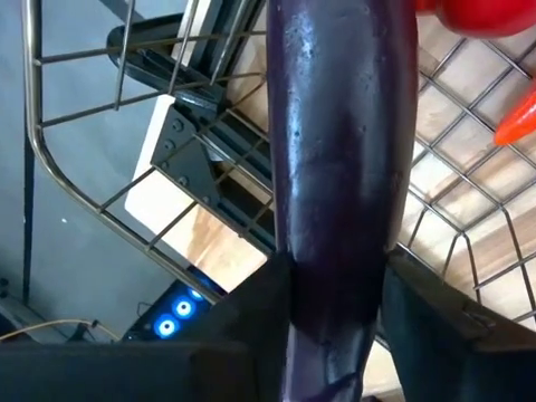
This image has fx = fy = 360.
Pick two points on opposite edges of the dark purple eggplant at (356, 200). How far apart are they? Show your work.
Physical span ≈ 3.4 cm
Edge pixels: (275, 200), (404, 200)
Span in pixels = 404 − 275 = 129 px
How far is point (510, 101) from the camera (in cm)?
17.4
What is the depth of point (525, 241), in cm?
21.0
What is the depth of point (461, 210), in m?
0.216
